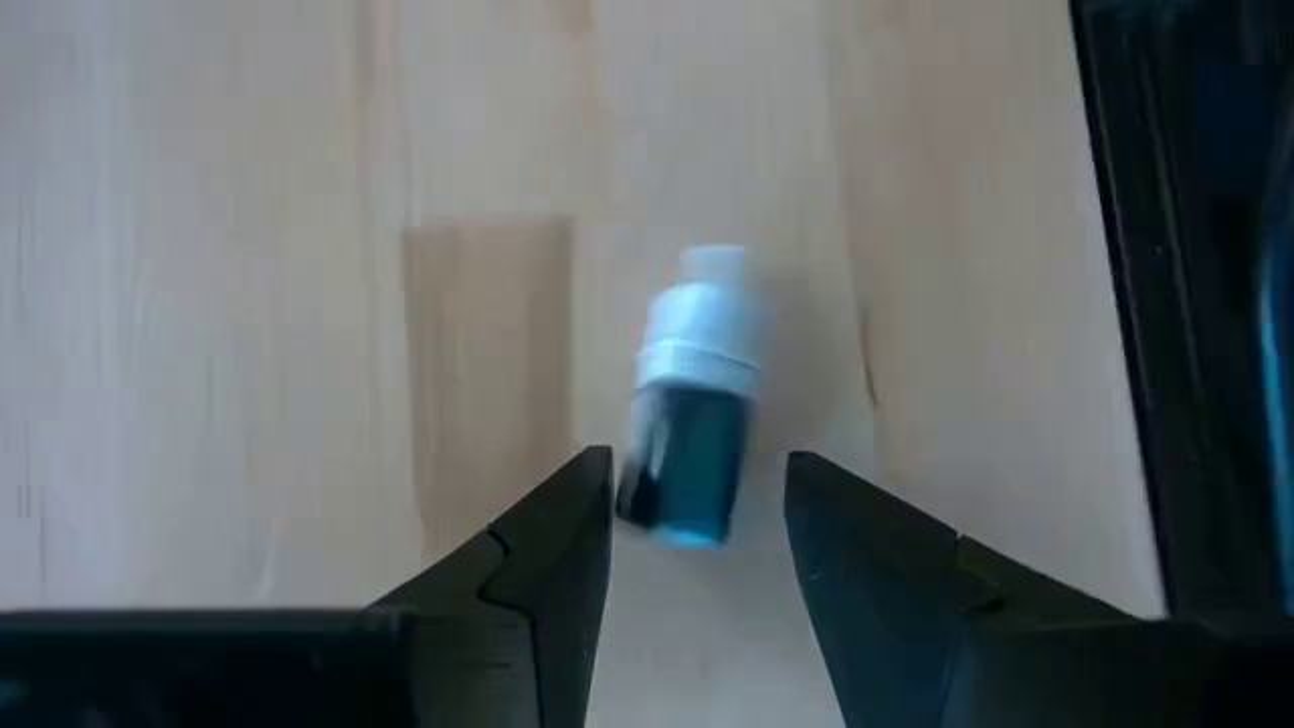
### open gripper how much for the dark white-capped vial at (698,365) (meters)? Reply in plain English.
Side to side, the width of the dark white-capped vial at (698,365) is about 0.019 metres.

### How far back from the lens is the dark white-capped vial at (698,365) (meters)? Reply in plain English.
The z-distance from the camera to the dark white-capped vial at (698,365) is 0.102 metres.

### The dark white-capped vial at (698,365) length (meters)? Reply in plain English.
Physically, the dark white-capped vial at (698,365) is about 0.052 metres in length.

